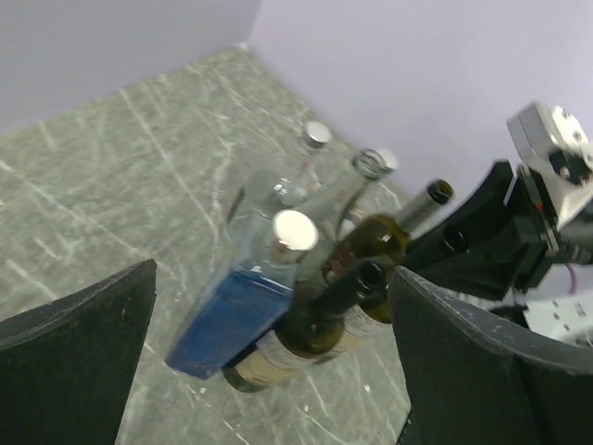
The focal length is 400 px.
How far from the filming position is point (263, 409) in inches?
20.04

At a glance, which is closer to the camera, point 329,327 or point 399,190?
point 329,327

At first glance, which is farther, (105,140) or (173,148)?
(173,148)

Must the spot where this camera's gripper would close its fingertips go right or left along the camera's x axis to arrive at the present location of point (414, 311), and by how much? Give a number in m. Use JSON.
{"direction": "right", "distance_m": 0.045}

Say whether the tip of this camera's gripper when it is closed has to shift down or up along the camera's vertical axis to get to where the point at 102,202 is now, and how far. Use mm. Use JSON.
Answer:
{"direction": "up", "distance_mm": 47}

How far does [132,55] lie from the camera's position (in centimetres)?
65.7

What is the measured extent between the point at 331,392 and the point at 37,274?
41.4cm

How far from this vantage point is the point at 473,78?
0.724 metres

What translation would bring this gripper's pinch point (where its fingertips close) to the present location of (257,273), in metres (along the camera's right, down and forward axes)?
(-0.019, 0.018, 0.137)

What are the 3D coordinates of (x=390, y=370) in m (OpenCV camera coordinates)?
(0.146, 0.230, 0.624)

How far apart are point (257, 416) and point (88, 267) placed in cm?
28.8

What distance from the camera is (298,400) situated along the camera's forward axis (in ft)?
1.758

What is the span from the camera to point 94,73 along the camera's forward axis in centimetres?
61.8

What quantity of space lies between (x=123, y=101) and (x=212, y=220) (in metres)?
0.266

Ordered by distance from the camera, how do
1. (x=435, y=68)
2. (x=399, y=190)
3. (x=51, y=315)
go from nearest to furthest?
1. (x=51, y=315)
2. (x=435, y=68)
3. (x=399, y=190)

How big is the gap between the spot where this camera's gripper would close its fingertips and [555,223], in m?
0.234

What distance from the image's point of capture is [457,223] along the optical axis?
35.0 cm

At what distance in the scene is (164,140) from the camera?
0.670 metres

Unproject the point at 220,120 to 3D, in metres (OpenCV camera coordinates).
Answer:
(-0.143, -0.193, 0.754)

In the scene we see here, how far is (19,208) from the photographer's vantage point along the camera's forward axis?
0.509m

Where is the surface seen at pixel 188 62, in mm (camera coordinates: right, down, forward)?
(-218, -322, 801)

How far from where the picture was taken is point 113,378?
0.370ft

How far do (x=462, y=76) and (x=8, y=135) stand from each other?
74.7 centimetres

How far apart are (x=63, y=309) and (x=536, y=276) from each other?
13.09 inches

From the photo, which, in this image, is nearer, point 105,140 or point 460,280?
point 460,280

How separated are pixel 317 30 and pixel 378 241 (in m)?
0.553

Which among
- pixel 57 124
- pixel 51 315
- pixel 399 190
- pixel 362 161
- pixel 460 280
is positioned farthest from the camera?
pixel 399 190
